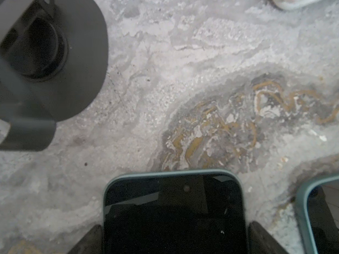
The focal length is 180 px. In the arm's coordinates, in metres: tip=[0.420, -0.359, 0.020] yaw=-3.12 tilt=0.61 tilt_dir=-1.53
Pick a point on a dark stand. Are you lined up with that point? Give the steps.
Dark stand: at (54, 53)
Spot straight below the gripper: (173, 235)
Gap right in the picture ≈ -0.067 m
Gap up in the picture ≈ 0.092 m
Picture right, in the arm's axes = (cos(yaw), sin(yaw)) = (cos(-3.12), sin(-3.12)) = (-1.000, -0.022)
Picture up, in the arm's axes = (-sin(yaw), cos(yaw)) = (0.022, -1.000)
Move = gap right × picture right + gap up × picture up = -0.067 × (-1.000, -0.022) + 0.092 × (0.022, -1.000) = (0.069, -0.091) m
New position = tip + move = (0.420, -0.359) + (0.069, -0.091) = (0.489, -0.450) m
Length of the move = √(0.069² + (-0.091)²) = 0.114 m
Lined up (within 0.02 m)? 0.114 ≥ 0.02, so no
